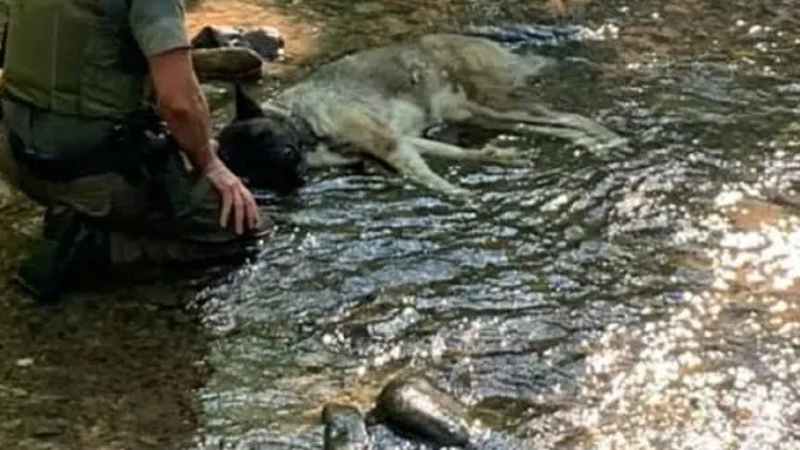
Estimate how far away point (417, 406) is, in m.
5.01
